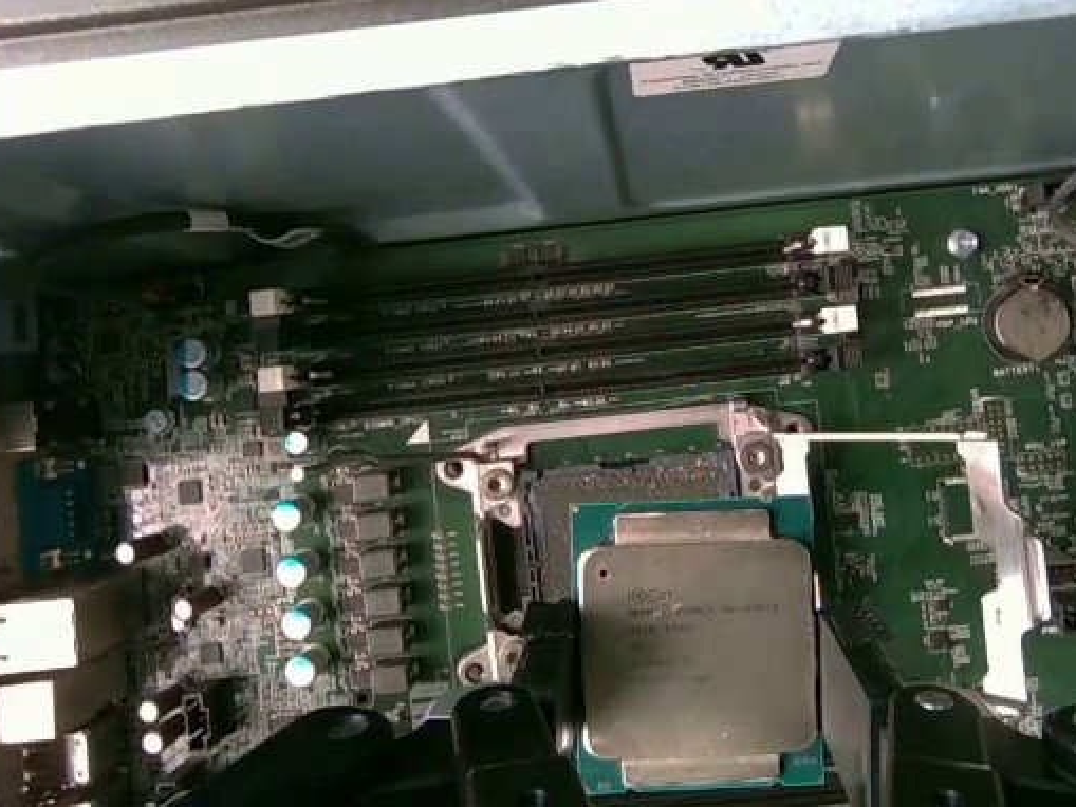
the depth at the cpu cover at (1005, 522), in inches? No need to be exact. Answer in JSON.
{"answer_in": 7}
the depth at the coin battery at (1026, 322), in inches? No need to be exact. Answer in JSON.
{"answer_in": 9}
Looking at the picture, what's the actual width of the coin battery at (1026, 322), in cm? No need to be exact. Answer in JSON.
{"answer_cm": 2}
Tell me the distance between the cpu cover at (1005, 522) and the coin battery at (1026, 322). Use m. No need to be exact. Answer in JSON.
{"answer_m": 0.07}
